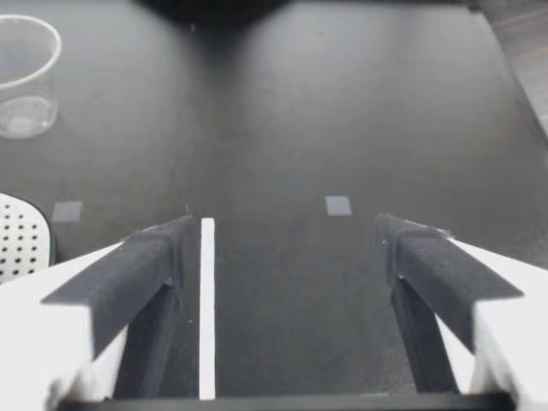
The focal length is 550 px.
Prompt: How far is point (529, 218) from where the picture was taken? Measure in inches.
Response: About 18.0 inches

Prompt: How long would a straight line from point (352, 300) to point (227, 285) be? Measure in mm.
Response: About 91 millimetres

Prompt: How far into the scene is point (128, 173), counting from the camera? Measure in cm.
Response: About 44.9 centimetres

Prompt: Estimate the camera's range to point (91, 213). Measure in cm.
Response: About 42.2 centimetres

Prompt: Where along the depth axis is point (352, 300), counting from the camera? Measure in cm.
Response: About 39.5 centimetres

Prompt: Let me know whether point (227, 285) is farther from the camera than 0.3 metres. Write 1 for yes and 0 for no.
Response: 1

